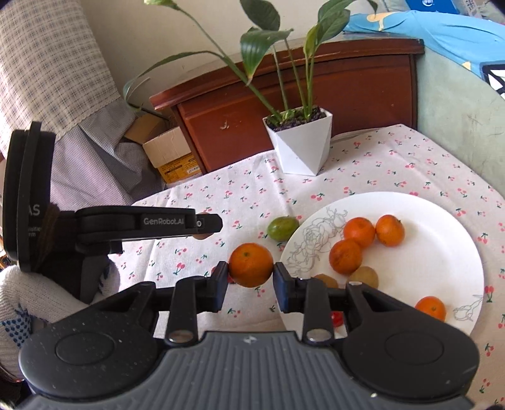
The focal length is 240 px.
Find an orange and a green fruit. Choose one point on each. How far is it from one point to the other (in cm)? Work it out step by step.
Orange: at (251, 264), depth ≈ 13.2 cm
Green fruit: at (282, 228), depth ≈ 24.9 cm
Offset in the image plane ≈ 3.7 cm
Depth offset = 24.9 - 13.2 = 11.7 cm
Straight-line distance = sqrt(offset in the image plane^2 + depth offset^2) = sqrt(3.7^2 + 11.7^2) = 12.3 cm
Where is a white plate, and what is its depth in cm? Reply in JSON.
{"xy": [442, 240], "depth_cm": 17.5}
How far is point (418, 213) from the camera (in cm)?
20.6
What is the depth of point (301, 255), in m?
0.22
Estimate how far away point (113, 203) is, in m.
0.49
